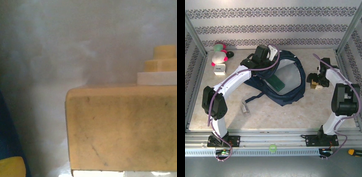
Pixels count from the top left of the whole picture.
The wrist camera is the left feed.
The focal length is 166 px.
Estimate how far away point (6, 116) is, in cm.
14.6
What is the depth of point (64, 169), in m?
0.159
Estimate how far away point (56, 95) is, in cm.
14.6
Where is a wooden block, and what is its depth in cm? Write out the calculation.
Location: (133, 131)
Edges: (133, 85), (138, 170)
Span in pixels = √((138 - 133)² + (170 - 85)²) = 85 px
Actual span ≈ 5.0 cm
Depth = focal length · actual span / span in pixels = 166 · 5.0 / 85 = 9.8 cm
